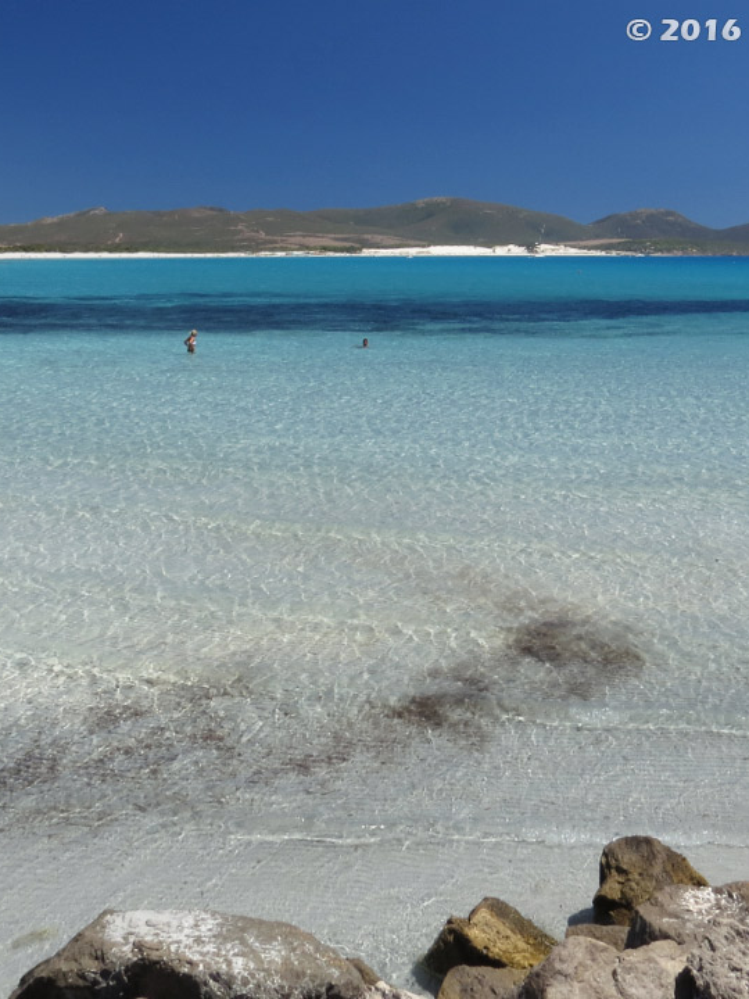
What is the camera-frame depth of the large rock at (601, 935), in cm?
360.2
